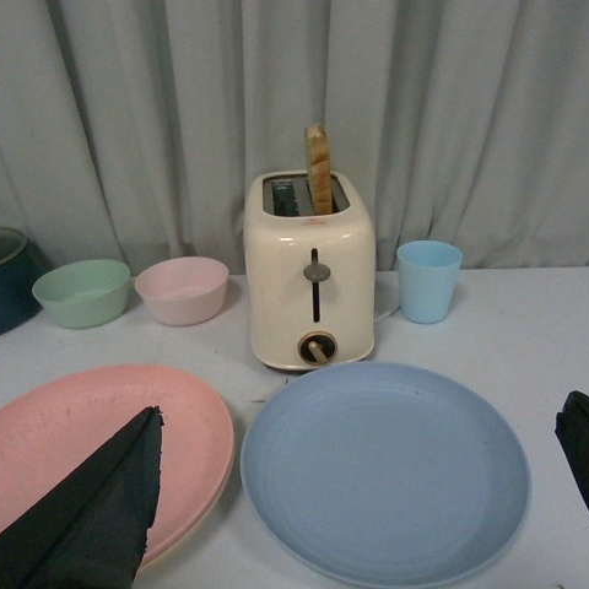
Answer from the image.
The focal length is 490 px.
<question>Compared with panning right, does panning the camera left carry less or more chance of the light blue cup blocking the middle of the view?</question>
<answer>less</answer>
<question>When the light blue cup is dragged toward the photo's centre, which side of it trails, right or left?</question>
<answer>right</answer>
